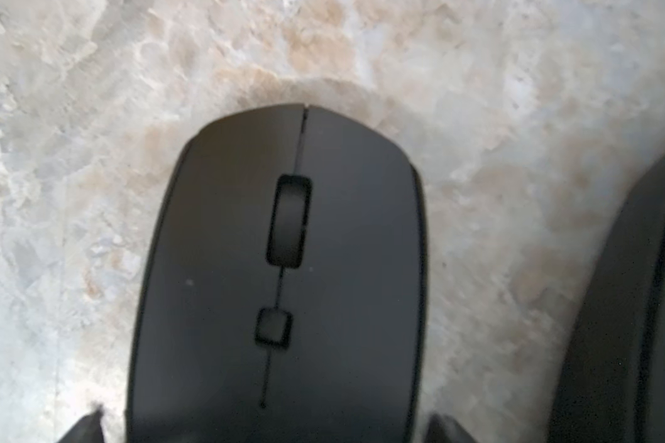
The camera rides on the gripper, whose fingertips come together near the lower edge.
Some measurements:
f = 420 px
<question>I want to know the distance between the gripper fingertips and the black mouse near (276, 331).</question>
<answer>About 31mm from the black mouse near (276, 331).</answer>
